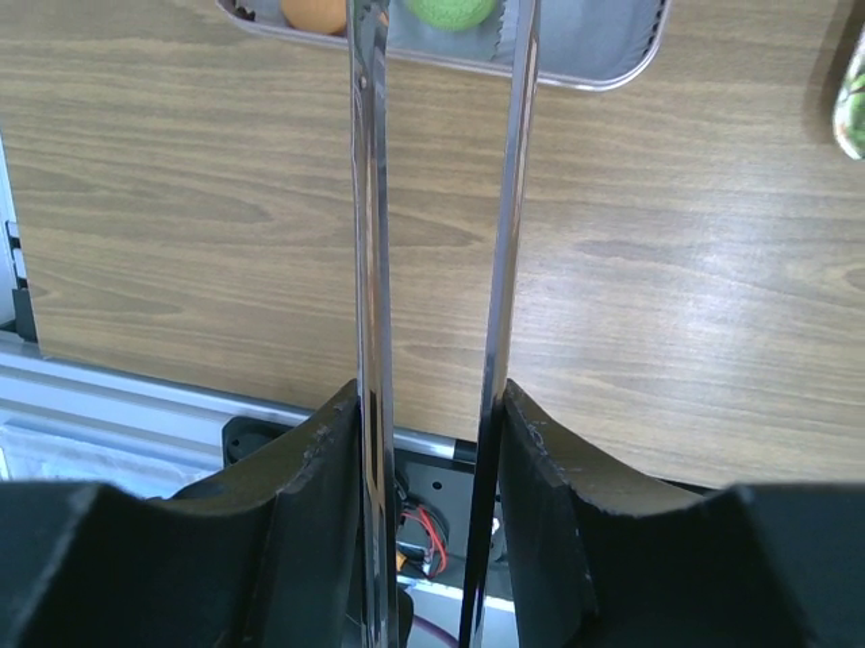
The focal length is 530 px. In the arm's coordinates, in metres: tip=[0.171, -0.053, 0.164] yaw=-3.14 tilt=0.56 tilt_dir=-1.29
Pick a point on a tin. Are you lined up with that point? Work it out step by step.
Tin: at (596, 39)
Spot straight below the gripper: (481, 267)
Gap right in the image: about 0.051 m
Gap up in the image: about 0.110 m
Image right, in the arm's axes = (cos(yaw), sin(yaw)) = (cos(-3.14), sin(-3.14)) = (-1.000, -0.002)
Image up, in the arm's axes = (-sin(yaw), cos(yaw)) = (0.002, -1.000)
Move = gap right * image right + gap up * image up = 0.051 * (-1.000, -0.002) + 0.110 * (0.002, -1.000) = (-0.051, -0.110) m
New position = tip + move = (0.171, -0.053) + (-0.051, -0.110) = (0.120, -0.163) m
Length of the move = sqrt((-0.051)^2 + (-0.110)^2) = 0.121 m
Lined up (within 0.02 m)? 0.121 >= 0.02, so no
